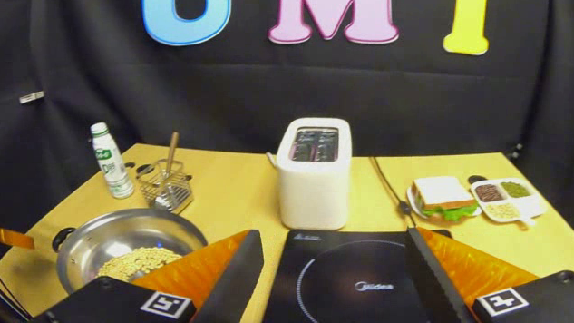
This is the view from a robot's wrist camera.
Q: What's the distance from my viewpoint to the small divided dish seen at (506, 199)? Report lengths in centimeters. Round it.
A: about 49 centimeters
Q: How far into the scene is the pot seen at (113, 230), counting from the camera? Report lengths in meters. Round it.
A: about 0.47 meters
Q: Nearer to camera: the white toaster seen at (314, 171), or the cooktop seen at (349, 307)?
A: the cooktop
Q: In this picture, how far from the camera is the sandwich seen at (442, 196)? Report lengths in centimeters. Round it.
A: about 51 centimeters
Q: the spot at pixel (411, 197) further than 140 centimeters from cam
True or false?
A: false
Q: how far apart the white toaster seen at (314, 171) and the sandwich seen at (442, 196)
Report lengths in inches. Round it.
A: about 11 inches
